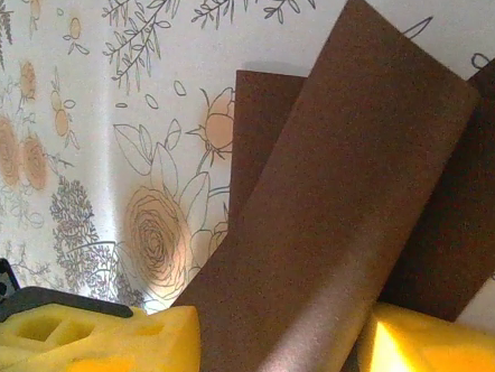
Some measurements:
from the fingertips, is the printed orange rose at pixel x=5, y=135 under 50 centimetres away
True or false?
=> true
